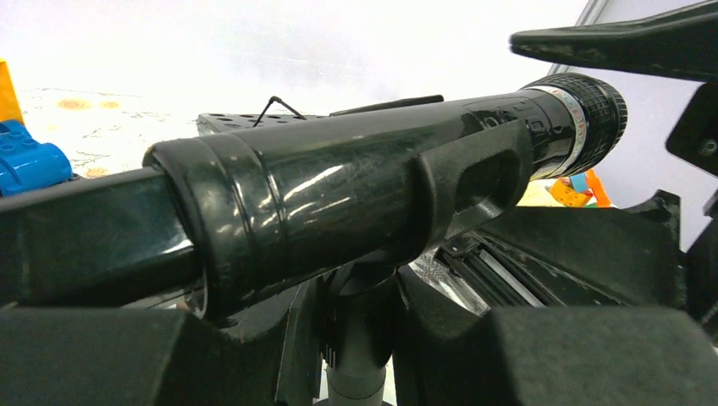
deeper of the spot at (270, 85) and the spot at (481, 271): The spot at (270, 85).
deeper of the spot at (665, 131) and the spot at (662, 279): The spot at (665, 131).
deeper of the spot at (625, 252) and the spot at (300, 109): The spot at (300, 109).
d(the spot at (270, 85), the spot at (665, 131)): 72 cm.
the spot at (662, 279) to the spot at (300, 109) dist: 61 cm.
measured depth of the spot at (565, 342): 3 cm.
direct distance the spot at (481, 271)–the spot at (565, 342): 35 cm.
